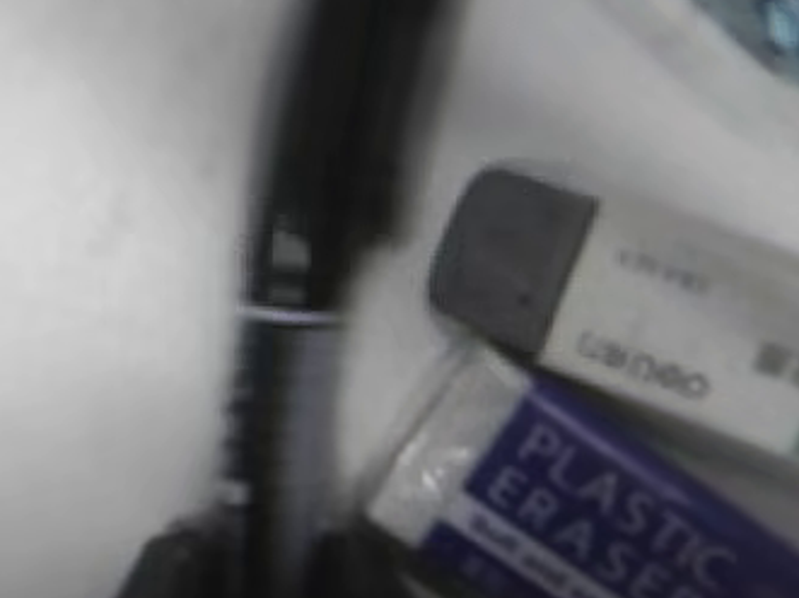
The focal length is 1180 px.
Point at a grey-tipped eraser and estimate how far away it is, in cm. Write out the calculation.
Location: (718, 338)
Endpoints: (707, 429), (776, 249)
Size in the image = sqrt((776 - 707)**2 + (429 - 249)**2) = 193 px
Real size ~ 1.7 cm
Depth = focal length * real size / size in the image = 1180 * 1.7 / 193 = 10.4 cm
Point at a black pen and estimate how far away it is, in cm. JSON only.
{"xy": [336, 133], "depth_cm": 10.9}
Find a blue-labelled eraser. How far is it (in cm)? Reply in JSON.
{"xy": [645, 567], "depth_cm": 10.4}
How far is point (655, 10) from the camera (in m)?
0.108
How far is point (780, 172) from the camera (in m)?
0.110
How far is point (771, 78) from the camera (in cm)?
10.9
